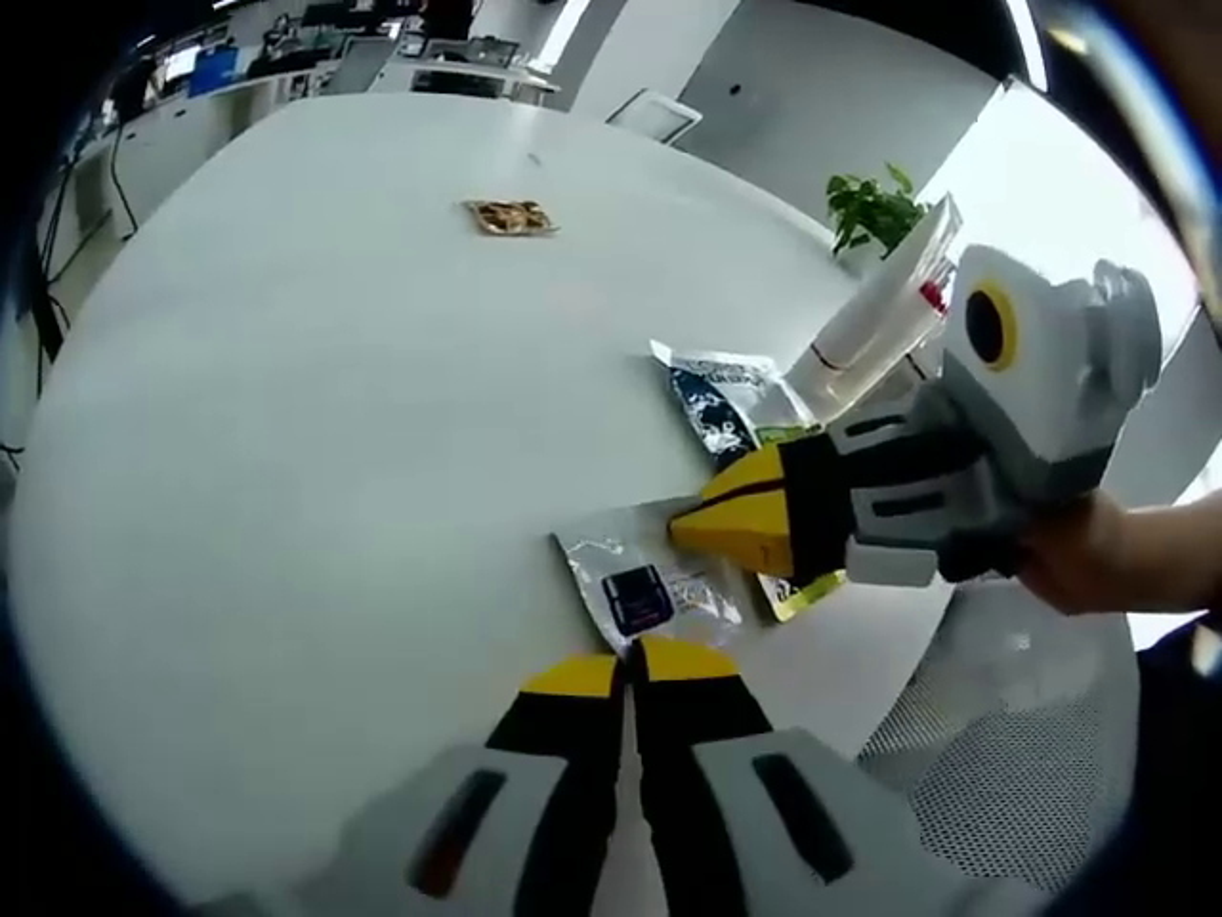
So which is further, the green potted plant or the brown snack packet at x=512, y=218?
the green potted plant

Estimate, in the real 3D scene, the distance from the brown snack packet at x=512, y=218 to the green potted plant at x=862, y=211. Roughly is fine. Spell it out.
ninety-three centimetres

